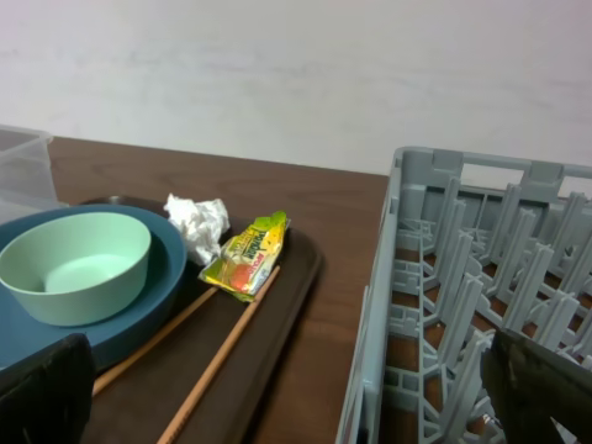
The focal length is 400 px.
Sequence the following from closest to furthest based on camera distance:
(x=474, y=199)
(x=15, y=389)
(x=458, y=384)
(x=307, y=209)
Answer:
1. (x=15, y=389)
2. (x=458, y=384)
3. (x=474, y=199)
4. (x=307, y=209)

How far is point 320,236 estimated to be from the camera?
45.2cm

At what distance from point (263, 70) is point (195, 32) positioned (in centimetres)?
11.1

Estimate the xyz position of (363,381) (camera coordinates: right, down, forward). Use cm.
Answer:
(2.8, 6.8, 17.0)

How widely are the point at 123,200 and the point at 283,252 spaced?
21.8 cm

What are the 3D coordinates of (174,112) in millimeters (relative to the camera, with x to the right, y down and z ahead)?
(-193, -174, 628)

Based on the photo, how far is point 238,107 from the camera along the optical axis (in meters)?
0.603

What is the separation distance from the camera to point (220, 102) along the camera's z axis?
23.84 inches

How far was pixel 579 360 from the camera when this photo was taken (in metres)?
0.313

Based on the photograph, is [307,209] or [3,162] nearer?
[3,162]

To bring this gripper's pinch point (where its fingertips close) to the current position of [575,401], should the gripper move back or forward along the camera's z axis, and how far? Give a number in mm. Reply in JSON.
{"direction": "back", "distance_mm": 26}

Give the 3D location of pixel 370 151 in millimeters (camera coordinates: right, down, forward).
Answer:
(110, -105, 594)

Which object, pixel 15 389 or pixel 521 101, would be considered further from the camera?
pixel 521 101

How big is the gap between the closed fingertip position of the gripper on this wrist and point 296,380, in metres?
0.206

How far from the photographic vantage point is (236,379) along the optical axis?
280 millimetres

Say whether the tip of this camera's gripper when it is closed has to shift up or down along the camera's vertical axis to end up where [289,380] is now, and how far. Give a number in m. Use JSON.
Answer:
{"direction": "down", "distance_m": 0.079}

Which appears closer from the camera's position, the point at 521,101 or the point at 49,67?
the point at 521,101

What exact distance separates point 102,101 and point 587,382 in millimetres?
719

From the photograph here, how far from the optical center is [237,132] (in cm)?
62.2

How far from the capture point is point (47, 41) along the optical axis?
0.615m

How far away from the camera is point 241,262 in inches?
15.10

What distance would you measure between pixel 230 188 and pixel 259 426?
0.349 meters

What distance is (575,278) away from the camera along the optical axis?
354 mm

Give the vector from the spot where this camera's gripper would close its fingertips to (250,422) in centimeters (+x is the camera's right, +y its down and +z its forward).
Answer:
(-2.5, 9.4, 15.9)

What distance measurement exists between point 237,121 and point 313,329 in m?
0.389

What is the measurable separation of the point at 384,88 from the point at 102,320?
0.445 meters

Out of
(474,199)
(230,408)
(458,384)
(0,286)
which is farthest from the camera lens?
(474,199)
